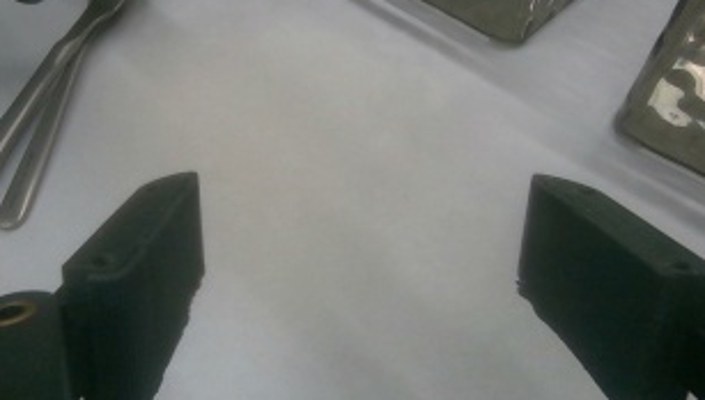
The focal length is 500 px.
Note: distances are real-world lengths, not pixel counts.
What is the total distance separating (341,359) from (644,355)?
114mm

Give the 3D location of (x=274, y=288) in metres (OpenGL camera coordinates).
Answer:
(-0.030, -0.033, -0.187)

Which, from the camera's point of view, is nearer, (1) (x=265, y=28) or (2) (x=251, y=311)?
(2) (x=251, y=311)

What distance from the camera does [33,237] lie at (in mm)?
202

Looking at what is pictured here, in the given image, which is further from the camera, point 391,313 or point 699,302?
point 391,313

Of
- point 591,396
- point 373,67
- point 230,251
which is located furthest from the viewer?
point 373,67

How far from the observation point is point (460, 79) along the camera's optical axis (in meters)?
0.240

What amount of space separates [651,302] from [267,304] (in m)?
0.136

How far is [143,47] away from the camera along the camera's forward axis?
261mm

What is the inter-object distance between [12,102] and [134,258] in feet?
0.734

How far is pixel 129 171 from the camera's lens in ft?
0.715

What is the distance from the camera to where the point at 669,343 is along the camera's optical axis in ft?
0.237

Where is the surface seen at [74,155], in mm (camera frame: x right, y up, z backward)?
(-130, 21, -224)

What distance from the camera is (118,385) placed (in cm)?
6.7

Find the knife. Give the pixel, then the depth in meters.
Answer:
(76, 33), 0.250 meters

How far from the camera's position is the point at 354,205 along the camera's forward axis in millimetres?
205

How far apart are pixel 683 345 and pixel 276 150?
0.174m

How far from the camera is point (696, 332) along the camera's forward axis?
71mm
